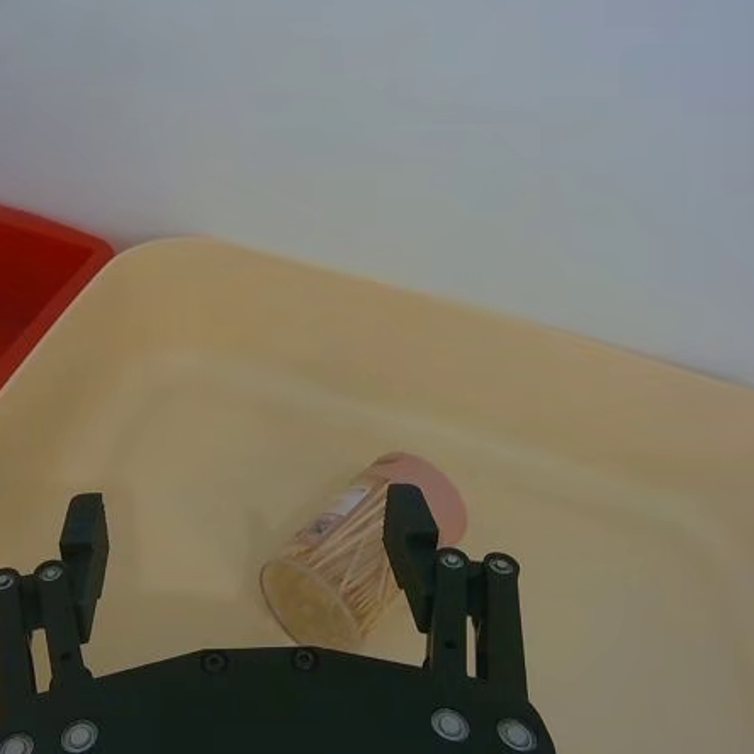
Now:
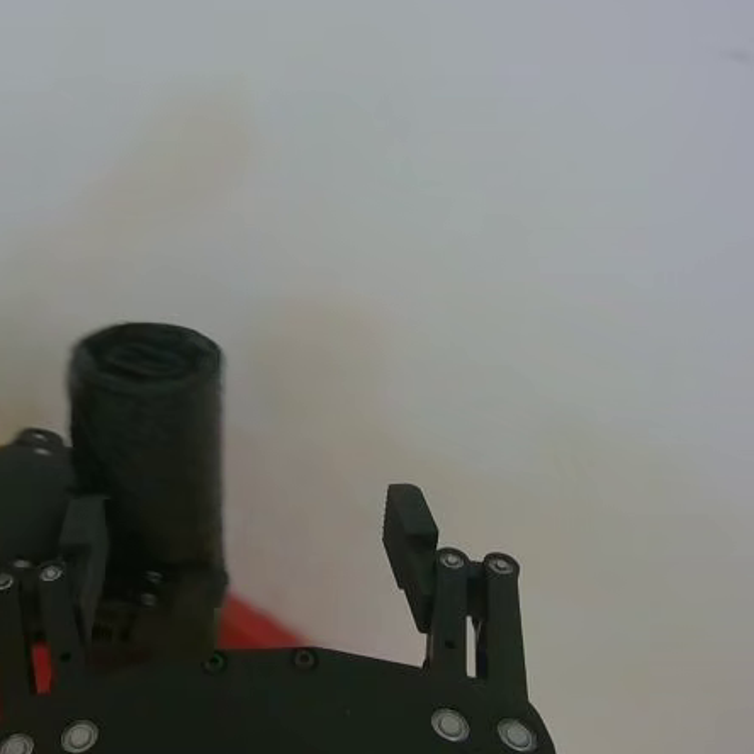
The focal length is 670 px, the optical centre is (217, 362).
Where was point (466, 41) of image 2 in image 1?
out of view
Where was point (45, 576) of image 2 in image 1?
on the gripper
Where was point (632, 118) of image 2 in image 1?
out of view
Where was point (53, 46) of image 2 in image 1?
out of view
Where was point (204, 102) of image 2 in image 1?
out of view
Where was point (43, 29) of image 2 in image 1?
out of view
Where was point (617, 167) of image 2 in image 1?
out of view
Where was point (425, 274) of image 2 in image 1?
out of view
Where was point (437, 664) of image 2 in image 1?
on the gripper
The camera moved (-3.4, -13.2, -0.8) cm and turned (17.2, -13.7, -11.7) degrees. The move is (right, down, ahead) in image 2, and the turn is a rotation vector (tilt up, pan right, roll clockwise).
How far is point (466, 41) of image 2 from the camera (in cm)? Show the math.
Same point in image 1: out of view, so can't triangulate
Depth ≈ 24.5 cm
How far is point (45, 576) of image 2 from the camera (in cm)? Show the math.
Same point in image 1: it moves with the camera, so can't triangulate
Depth ≈ 14.5 cm
